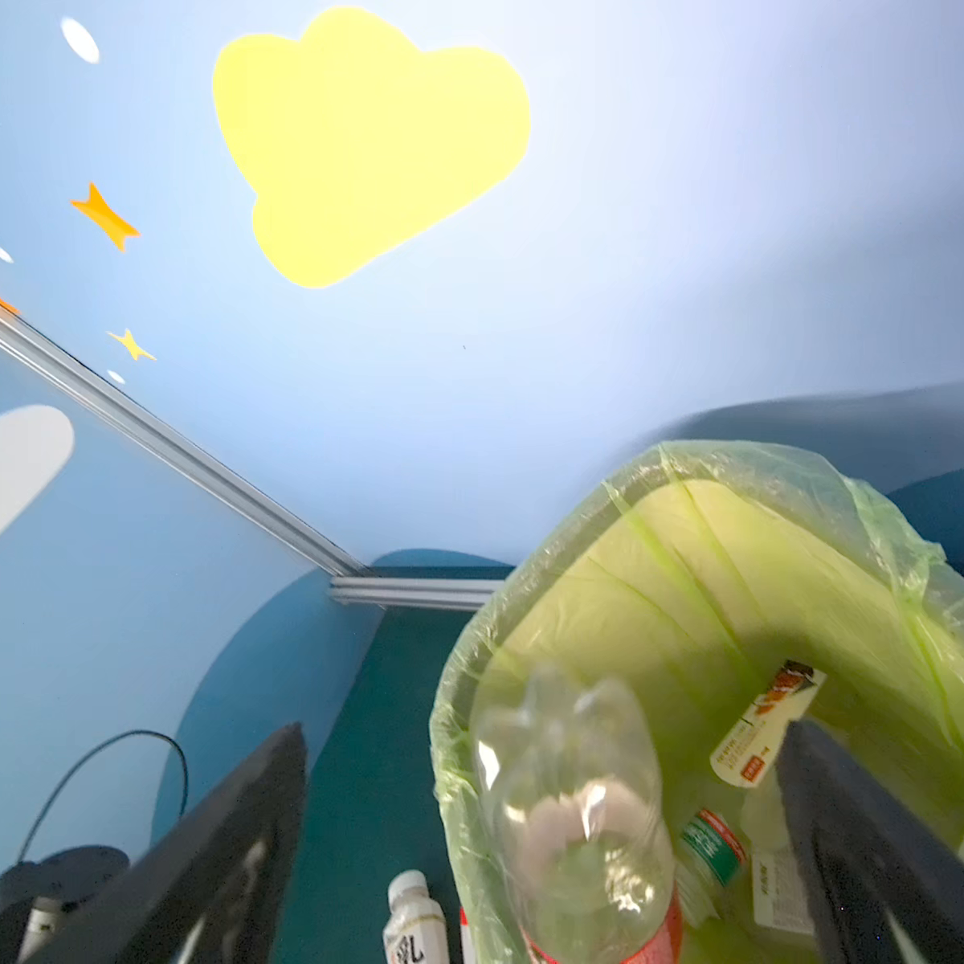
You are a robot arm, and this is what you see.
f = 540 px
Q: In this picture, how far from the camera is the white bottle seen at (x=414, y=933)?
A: 53.4 centimeters.
